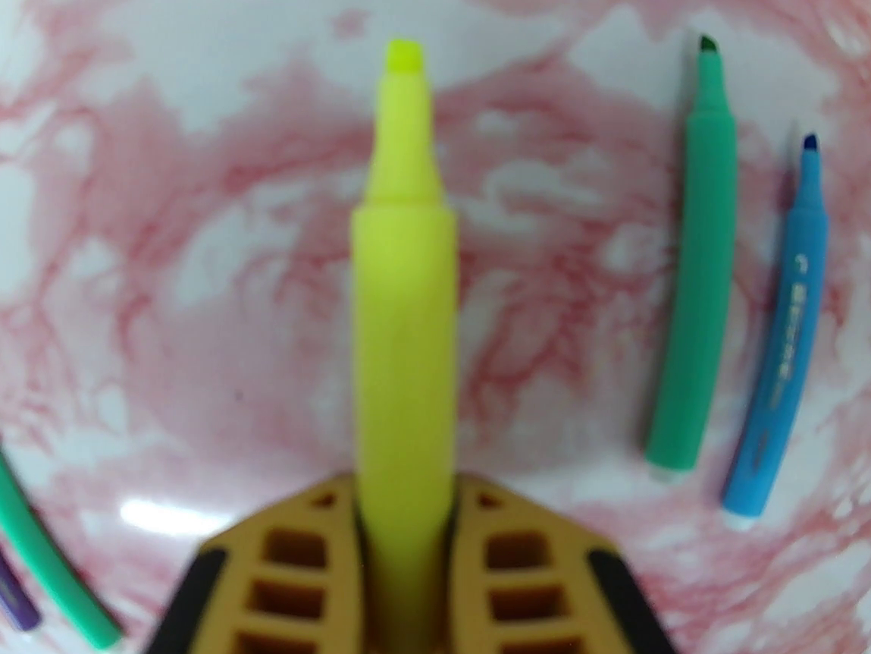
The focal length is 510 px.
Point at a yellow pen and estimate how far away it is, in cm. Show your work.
Position in the image: (403, 223)
Opposite edges: (355, 353), (455, 351)
Size in the image = sqrt((455 - 355)**2 + (353 - 351)**2) = 100 px
True size ~ 1.5 cm
Depth = focal length * true size / size in the image = 510 * 1.5 / 100 = 7.7 cm
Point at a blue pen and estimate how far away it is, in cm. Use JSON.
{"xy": [774, 407], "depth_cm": 10.9}
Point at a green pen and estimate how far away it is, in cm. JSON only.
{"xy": [690, 369], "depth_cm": 10.9}
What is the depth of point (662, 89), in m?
0.121
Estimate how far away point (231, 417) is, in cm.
11.8
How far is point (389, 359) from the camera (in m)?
0.073
